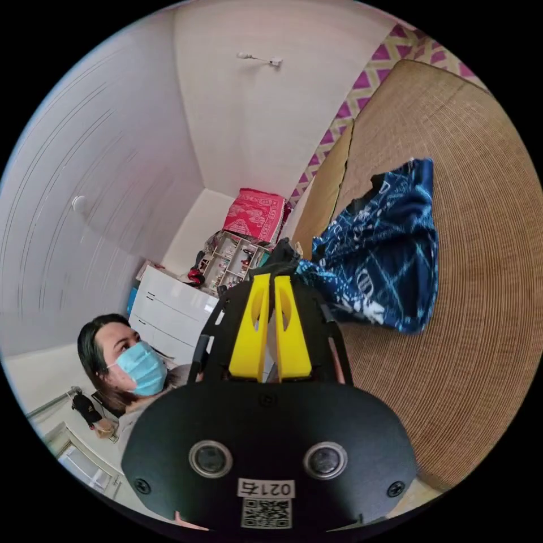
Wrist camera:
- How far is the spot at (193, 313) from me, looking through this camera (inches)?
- The spot at (193, 313) sits about 88.7 in away.
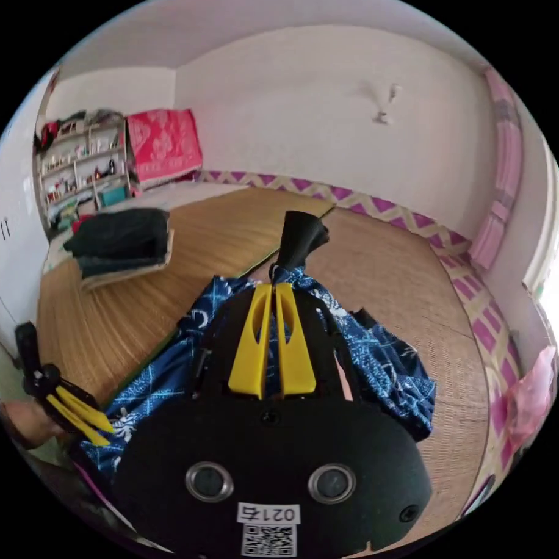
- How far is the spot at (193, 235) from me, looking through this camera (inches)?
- The spot at (193, 235) sits about 29.1 in away.
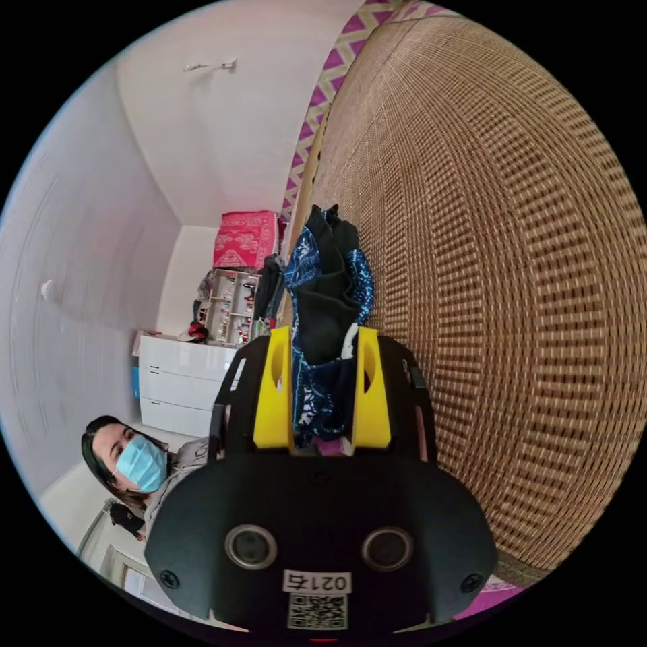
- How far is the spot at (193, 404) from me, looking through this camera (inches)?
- The spot at (193, 404) sits about 83.2 in away.
